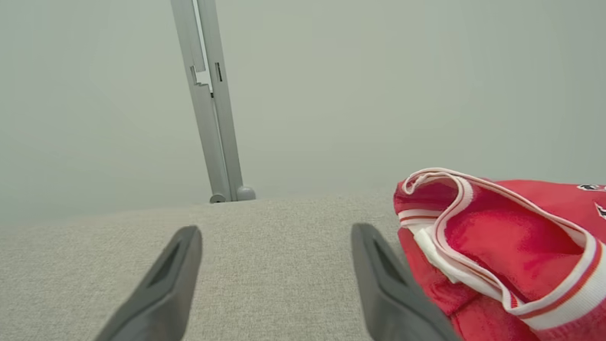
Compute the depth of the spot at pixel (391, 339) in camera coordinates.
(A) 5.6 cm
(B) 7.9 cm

(B)

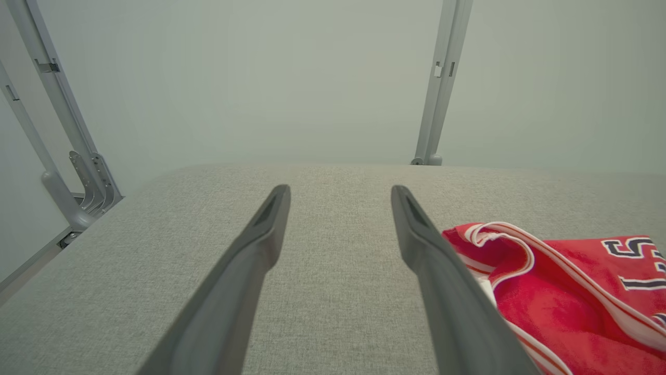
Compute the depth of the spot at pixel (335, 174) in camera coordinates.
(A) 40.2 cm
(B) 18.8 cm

(A)

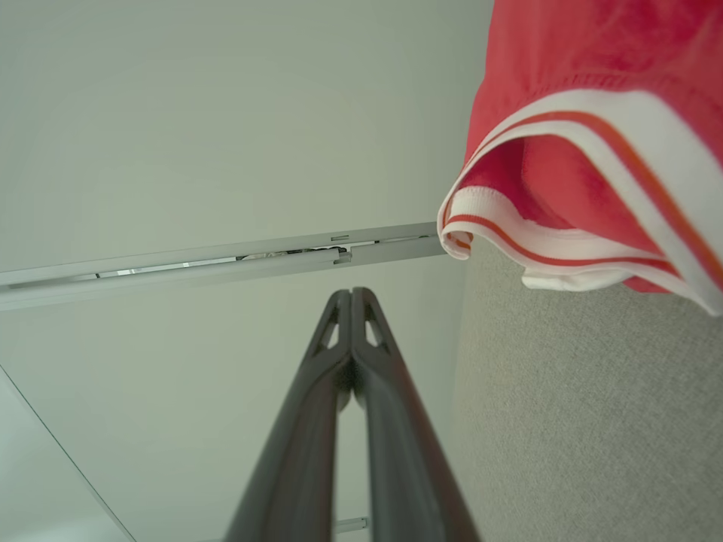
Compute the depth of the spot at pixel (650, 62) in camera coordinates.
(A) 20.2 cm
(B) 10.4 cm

(B)

